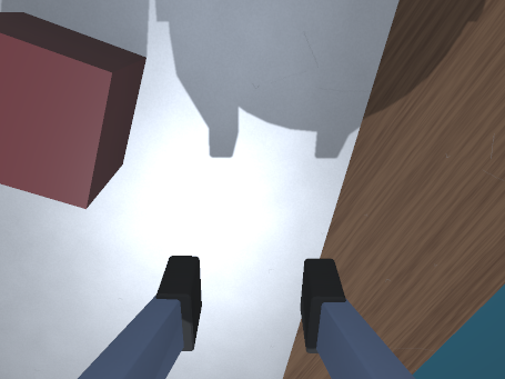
Question: What two moves in the plane perpendicular to the gripper's axis would put the TCP in line with the cube at (38,105)?
(a) left 61 mm; down 49 mm (b) left 61 mm; up 49 mm (c) right 61 mm; down 49 mm (d) right 61 mm; up 49 mm
Answer: b

Question: How far to the side of the end effector does the spot at (424,220) lie?
(a) left 79 mm (b) right 79 mm
Answer: b

Question: is the gripper right of the spot at (7,57)
(a) No (b) Yes
Answer: b

Question: How far left or right, up or down, and forward or back must the fingertips move to reach the spot at (347,31)?
(a) right 35 mm; up 65 mm; forward 65 mm (b) left 35 mm; down 65 mm; forward 65 mm (c) left 35 mm; up 65 mm; forward 65 mm (d) right 35 mm; down 65 mm; forward 65 mm
Answer: a

Question: From the fingertips, how far forward (along the gripper axis) is the spot at (424,220)?
(a) 35 mm (b) 10 mm (c) 19 mm (d) 67 mm
Answer: d

